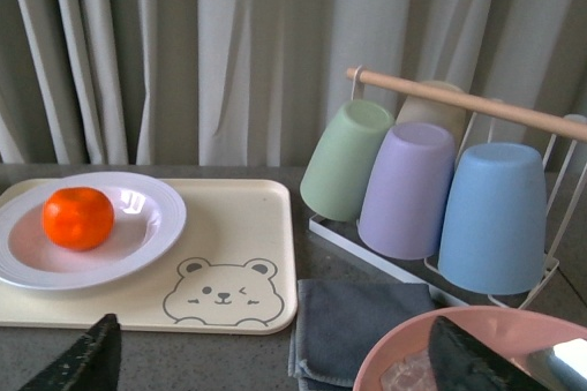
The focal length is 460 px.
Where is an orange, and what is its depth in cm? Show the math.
Location: (77, 213)
Edge pixels: (42, 219), (114, 219)
Span in the image = 114 − 42 = 72 px
Physical span ≈ 7.5 cm
Depth = focal length × physical span ÷ span in the image = 460 × 7.5 ÷ 72 = 47.9 cm
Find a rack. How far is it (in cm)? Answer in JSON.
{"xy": [572, 127], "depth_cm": 35.5}
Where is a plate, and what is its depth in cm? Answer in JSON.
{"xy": [15, 252], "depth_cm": 48.0}
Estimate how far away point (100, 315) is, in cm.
43.4
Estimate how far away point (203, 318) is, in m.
0.425
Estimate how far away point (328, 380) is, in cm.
35.2
